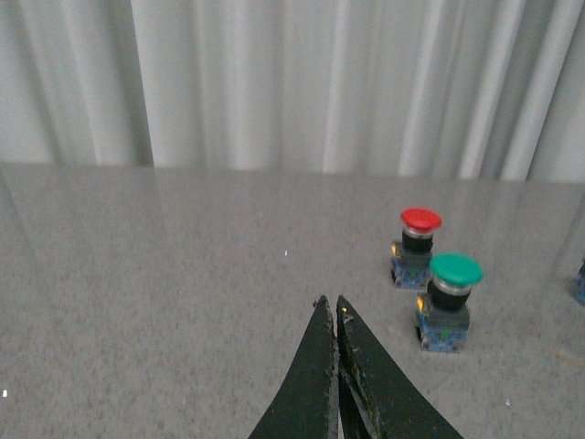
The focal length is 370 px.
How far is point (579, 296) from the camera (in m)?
0.36
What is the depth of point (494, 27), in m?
0.56
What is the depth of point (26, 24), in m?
0.61
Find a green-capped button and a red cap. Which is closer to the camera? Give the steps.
Green-capped button: at (455, 269), depth ~ 27.0 cm
Red cap: at (421, 219), depth ~ 34.6 cm
Depths: 27.0 < 34.6
Closer: green-capped button
